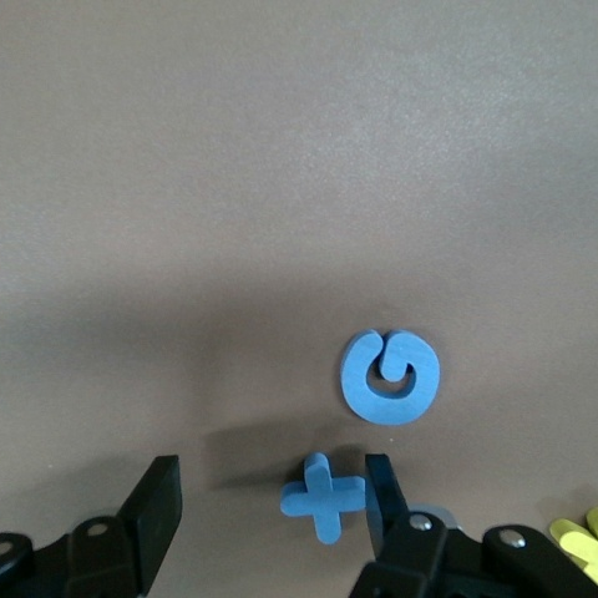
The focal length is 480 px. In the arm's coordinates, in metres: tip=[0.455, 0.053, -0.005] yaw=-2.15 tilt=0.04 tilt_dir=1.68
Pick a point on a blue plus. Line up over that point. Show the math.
Blue plus: pixel (320, 497)
Spot straight below the gripper: (272, 471)
Error right in the image ~ 0.016 m
Error up in the image ~ -0.006 m
Image right, in the arm's axes = (cos(yaw), sin(yaw)) = (cos(-2.15), sin(-2.15)) = (-0.547, -0.837)
Image up, in the arm's axes = (-sin(yaw), cos(yaw)) = (0.837, -0.547)
Move = error right * image right + error up * image up = 0.016 * (-0.547, -0.837) + (-0.006) * (0.837, -0.547) = (-0.014, -0.010) m
New position = tip + move = (0.455, 0.053) + (-0.014, -0.010) = (0.441, 0.043) m
Length of the move = sqrt((-0.014)**2 + (-0.010)**2) = 0.017 m
Lined up to begin with (within 0.02 m)? 0.017 < 0.02, so yes
